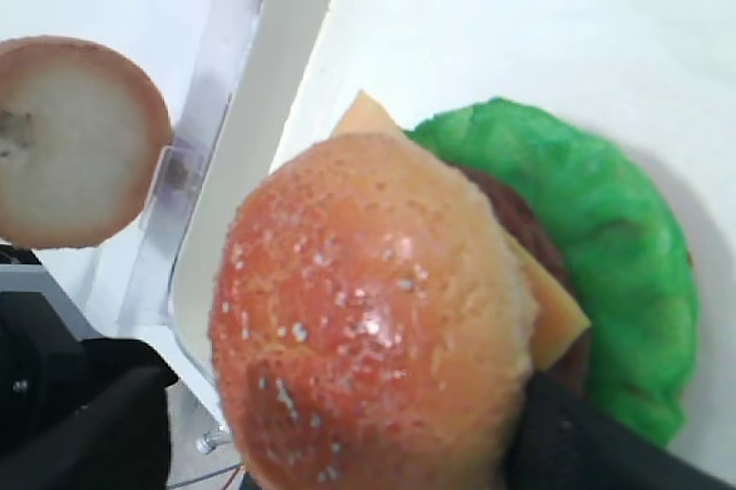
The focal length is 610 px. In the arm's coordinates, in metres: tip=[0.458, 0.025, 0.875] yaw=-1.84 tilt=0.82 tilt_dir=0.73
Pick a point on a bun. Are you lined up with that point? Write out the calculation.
Bun: at (52, 132)
Going straight down, the gripper lands at: (336, 407)
Error right in the image ~ -0.173 m
Error up in the image ~ 0.089 m
Image right, in the arm's axes = (cos(yaw), sin(yaw)) = (cos(-1.84), sin(-1.84)) = (-0.266, -0.964)
Image up, in the arm's axes = (-sin(yaw), cos(yaw)) = (0.964, -0.266)
Move = error right * image right + error up * image up = -0.173 * (-0.266, -0.964) + 0.089 * (0.964, -0.266) = (0.132, 0.143) m
Goal = tip + move = (0.458, 0.025) + (0.132, 0.143) = (0.590, 0.168) m
Distance to move = sqrt(0.132**2 + 0.143**2) = 0.195 m
Lined up (within 0.02 m)? 0.195 >= 0.02, so no
